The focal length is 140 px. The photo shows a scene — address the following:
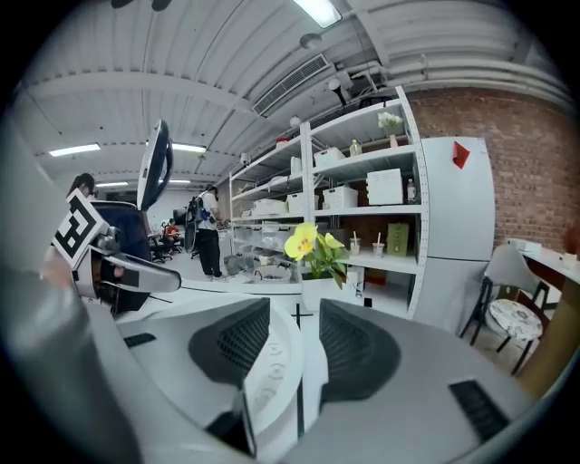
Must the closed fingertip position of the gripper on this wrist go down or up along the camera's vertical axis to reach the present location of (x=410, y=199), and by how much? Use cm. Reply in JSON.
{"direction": "up", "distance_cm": 30.4}

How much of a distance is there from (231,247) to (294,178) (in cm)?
236.7

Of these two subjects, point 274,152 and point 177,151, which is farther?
point 177,151

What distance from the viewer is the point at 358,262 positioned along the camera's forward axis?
40.72 inches

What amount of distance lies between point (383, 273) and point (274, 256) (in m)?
1.327

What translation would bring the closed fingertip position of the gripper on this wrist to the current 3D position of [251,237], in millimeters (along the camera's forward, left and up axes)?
(1989, 654, -30)

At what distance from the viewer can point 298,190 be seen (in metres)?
2.148

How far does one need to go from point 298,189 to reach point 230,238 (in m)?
1.980

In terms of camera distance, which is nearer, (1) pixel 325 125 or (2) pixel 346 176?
(1) pixel 325 125

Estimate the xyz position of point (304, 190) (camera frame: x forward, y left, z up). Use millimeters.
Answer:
(1324, -105, 417)

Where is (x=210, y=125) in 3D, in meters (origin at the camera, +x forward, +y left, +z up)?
(1.955, 1.565, 2.028)

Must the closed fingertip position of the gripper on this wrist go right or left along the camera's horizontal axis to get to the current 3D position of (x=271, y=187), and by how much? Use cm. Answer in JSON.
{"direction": "left", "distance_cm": 28.0}

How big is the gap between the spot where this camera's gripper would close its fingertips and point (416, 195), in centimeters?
121.5

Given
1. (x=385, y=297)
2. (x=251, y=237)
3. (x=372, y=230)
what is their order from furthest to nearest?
(x=251, y=237), (x=372, y=230), (x=385, y=297)

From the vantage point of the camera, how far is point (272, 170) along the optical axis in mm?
2254

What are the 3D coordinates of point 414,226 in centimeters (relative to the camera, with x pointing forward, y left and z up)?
(114.4, -125.4, 6.8)

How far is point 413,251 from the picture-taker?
104.6 cm

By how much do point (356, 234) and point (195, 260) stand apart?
371.8cm

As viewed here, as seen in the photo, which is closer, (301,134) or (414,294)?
(414,294)

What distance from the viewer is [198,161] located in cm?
330.1

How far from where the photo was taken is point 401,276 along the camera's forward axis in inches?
47.88

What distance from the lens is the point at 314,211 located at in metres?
1.299

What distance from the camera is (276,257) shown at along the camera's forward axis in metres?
1.683

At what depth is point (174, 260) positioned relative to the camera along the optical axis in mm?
3010

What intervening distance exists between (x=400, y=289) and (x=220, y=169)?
543.5 cm

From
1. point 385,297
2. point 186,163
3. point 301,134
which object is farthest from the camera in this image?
point 186,163

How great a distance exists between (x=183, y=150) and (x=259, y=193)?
2.626 meters
